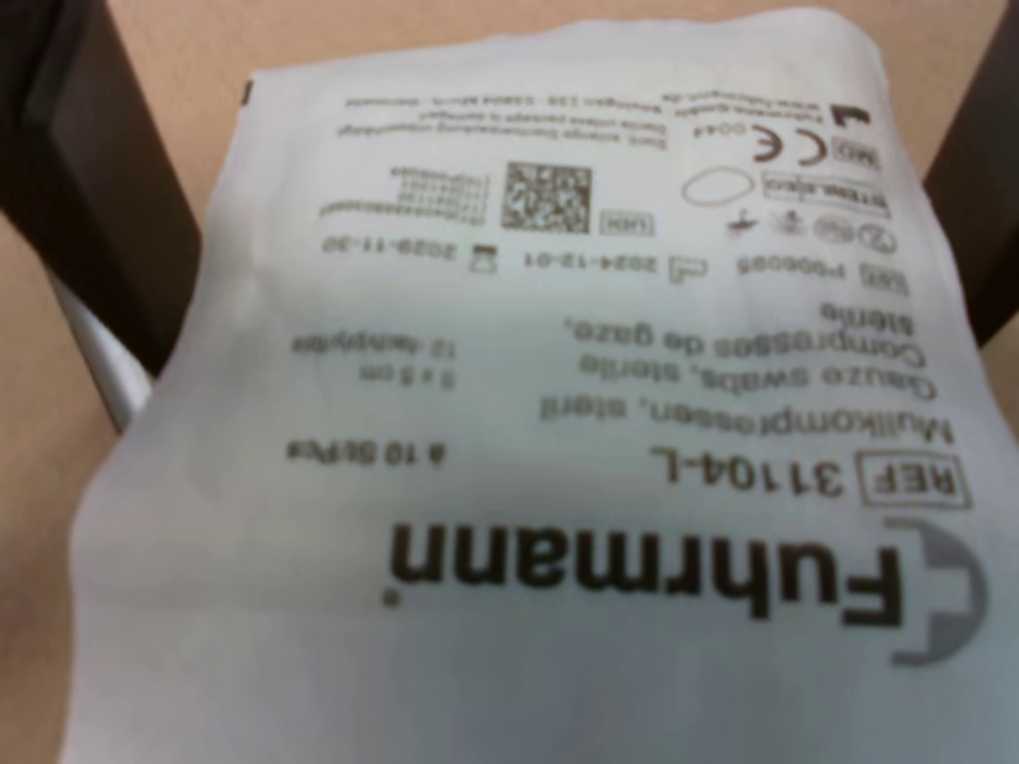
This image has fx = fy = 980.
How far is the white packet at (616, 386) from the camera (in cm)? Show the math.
Physical size: about 6.8 cm
Edge pixels: (158, 386), (986, 386)
Size in pixels = 986 - 158 = 828 px
Depth = focal length * physical size / size in pixels = 980 * 6.8 / 828 = 8.0 cm
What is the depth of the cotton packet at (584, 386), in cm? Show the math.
Physical size: about 6.8 cm
Edge pixels: (158, 386), (986, 386)
Size in pixels = 986 - 158 = 828 px
Depth = focal length * physical size / size in pixels = 980 * 6.8 / 828 = 8.0 cm
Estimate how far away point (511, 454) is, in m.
0.074
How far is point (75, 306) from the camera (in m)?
0.126
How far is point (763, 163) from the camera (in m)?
0.094
